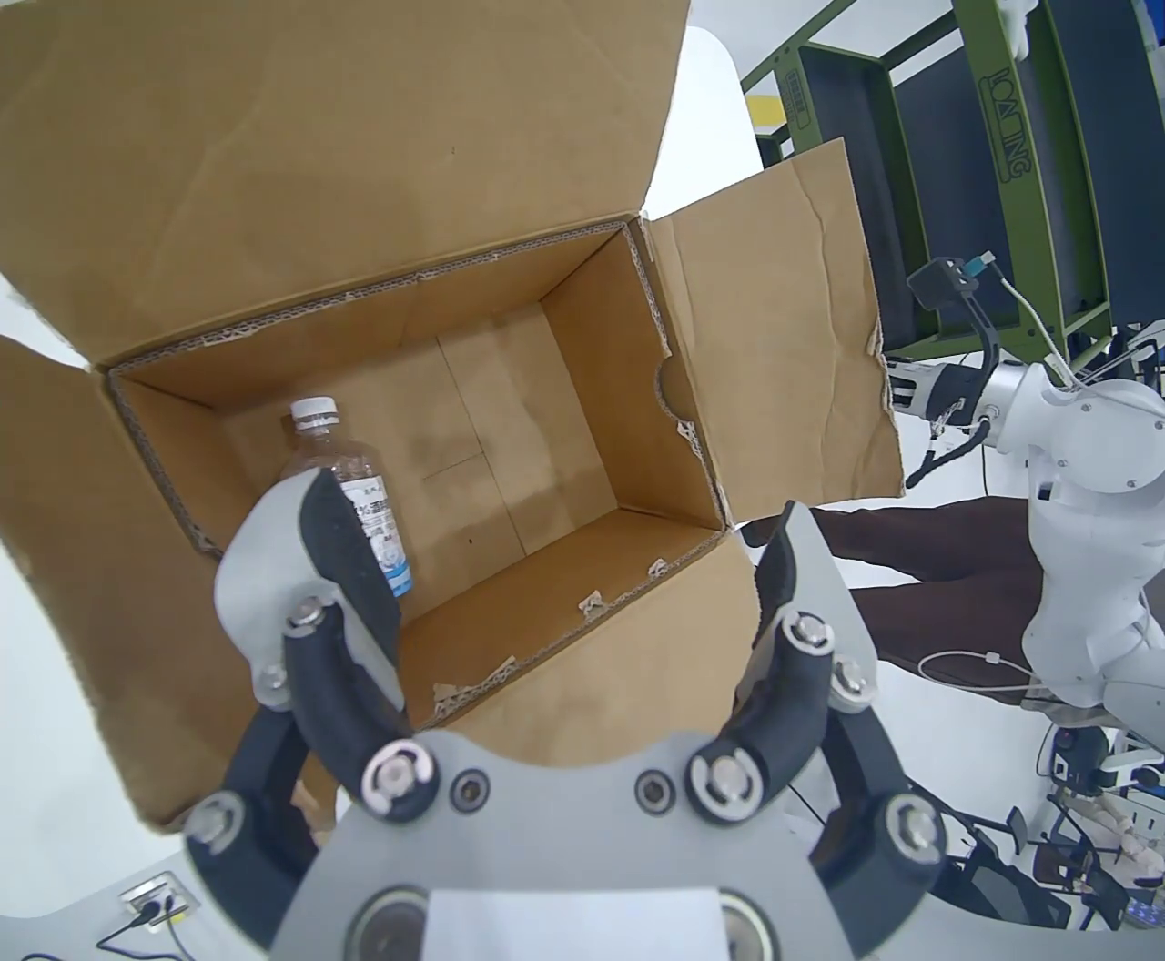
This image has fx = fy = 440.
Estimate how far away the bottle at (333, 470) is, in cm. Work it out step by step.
Physical size ≈ 13.6 cm
Opposite edges: (293, 420), (408, 563)
Size in the image = √((408 − 293)² + (563 − 420)²) = 184 px
Depth = focal length × physical size ÷ size in the image = 440 × 13.6 ÷ 184 = 32.5 cm
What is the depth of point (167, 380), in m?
0.21
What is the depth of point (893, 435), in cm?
28.4
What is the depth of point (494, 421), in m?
0.41
